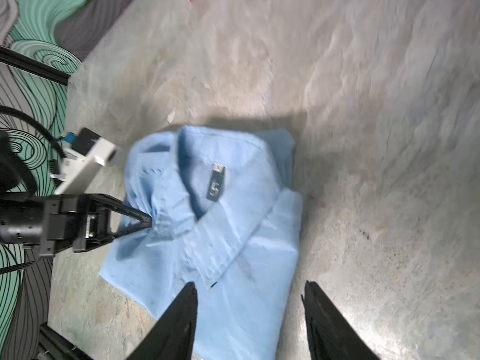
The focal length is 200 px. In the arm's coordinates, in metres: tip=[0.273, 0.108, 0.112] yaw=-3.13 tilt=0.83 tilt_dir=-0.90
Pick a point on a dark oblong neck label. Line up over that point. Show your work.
Dark oblong neck label: at (216, 186)
Where the gripper would land: (314, 253)
Error right in the image ≈ -0.101 m
Error up in the image ≈ 0.062 m
Image right, in the arm's axes = (cos(yaw), sin(yaw)) = (cos(-3.13), sin(-3.13)) = (-1.000, -0.012)
Image up, in the arm's axes = (-sin(yaw), cos(yaw)) = (0.012, -1.000)
Move = error right × image right + error up × image up = -0.101 × (-1.000, -0.012) + 0.062 × (0.012, -1.000) = (0.102, -0.061) m
New position = tip + move = (0.273, 0.108) + (0.102, -0.061) = (0.375, 0.047) m
Distance to move = √(0.102² + (-0.061)²) = 0.119 m
Lined up before the move (within 0.02 m)? 0.119 ≥ 0.02, so no
